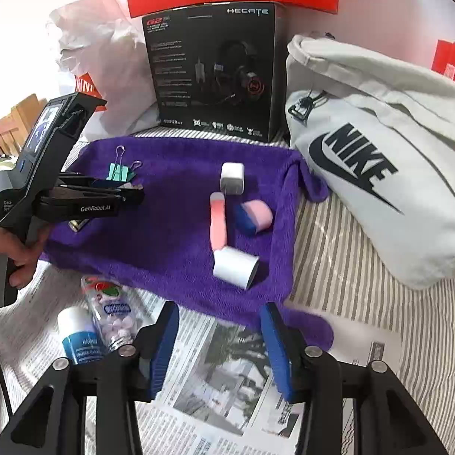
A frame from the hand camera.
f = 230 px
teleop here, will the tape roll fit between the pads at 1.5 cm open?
Nope
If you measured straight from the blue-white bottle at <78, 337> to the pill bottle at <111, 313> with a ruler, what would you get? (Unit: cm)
3.7
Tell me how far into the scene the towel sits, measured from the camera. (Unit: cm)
24.1
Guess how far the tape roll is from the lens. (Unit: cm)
18.1
